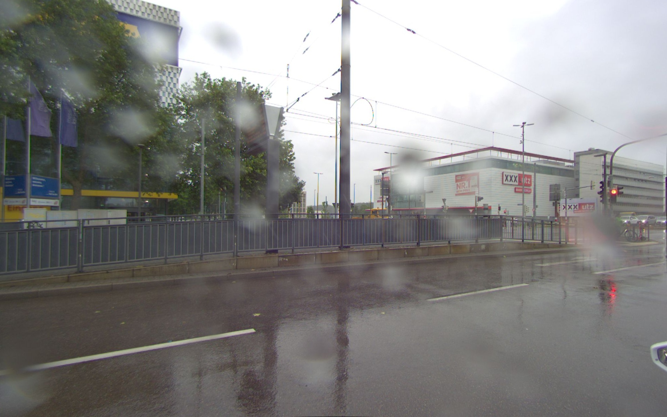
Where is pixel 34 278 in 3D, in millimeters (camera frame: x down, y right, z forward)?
(1108, -5144, 5836)

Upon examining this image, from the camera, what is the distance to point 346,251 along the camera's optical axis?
9.22 meters

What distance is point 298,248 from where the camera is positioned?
872 centimetres

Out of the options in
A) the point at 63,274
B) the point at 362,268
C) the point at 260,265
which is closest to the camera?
the point at 63,274

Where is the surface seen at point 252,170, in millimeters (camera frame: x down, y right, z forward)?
(-4270, -9102, 37127)

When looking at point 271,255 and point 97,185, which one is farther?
point 97,185

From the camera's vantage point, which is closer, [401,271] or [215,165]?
[401,271]

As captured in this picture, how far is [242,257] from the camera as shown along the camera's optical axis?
7752 mm

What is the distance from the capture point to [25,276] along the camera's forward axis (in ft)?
19.3

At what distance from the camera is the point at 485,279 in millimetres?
12281

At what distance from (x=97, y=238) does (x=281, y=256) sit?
370 centimetres

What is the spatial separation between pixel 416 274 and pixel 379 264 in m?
2.01

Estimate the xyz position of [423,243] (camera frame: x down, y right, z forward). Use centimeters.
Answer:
(98, 274, 1071)

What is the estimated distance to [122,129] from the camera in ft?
96.5

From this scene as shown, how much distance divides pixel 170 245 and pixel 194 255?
21.9 inches

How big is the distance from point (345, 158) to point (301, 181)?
2016 inches

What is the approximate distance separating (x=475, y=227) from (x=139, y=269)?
34.0ft

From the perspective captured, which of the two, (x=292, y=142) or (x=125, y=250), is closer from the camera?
(x=125, y=250)

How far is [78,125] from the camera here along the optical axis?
3451cm

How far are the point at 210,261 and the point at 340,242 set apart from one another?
11.2 ft

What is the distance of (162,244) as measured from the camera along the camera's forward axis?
7.01m

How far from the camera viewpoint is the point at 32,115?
24627 mm

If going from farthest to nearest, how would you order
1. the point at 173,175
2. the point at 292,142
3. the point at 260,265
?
the point at 292,142, the point at 173,175, the point at 260,265
